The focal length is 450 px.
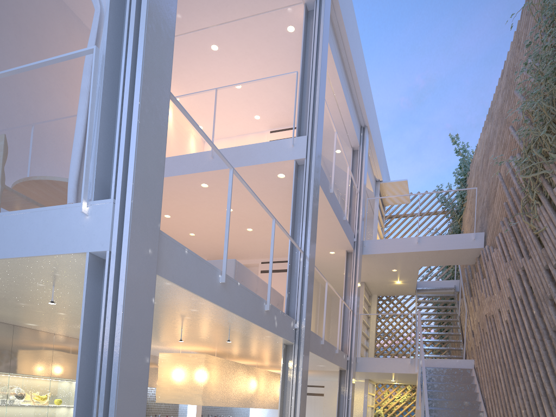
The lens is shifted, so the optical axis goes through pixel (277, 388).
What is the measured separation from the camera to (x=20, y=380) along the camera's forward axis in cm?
316

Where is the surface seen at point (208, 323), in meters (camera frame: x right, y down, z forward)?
(-0.40, -0.37, 2.56)

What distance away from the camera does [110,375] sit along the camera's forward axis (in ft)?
4.51

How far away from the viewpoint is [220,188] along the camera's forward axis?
12.2 feet

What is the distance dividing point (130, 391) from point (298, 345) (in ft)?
6.10

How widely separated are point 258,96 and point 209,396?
116 inches

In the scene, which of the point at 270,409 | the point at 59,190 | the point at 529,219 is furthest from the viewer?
the point at 270,409

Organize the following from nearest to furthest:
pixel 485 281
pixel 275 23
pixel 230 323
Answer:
pixel 230 323, pixel 275 23, pixel 485 281

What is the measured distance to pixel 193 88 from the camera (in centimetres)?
422

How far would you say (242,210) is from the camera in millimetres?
4111

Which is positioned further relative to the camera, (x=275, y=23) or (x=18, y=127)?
(x=275, y=23)

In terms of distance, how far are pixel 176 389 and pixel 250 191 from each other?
5.97 ft

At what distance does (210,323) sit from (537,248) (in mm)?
2043

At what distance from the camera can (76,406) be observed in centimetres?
139

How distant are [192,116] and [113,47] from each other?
362 cm

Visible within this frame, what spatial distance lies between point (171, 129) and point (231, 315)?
319 centimetres

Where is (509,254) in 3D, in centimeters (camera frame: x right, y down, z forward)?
(182, -105, 352)

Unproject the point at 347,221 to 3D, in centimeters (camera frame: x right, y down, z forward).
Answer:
(70, -169, 455)

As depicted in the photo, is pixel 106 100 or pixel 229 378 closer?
pixel 106 100

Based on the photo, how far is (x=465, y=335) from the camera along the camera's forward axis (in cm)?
508

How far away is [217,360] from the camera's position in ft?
12.4

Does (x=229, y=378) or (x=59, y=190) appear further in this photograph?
(x=229, y=378)

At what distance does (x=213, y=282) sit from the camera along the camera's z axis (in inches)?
78.8
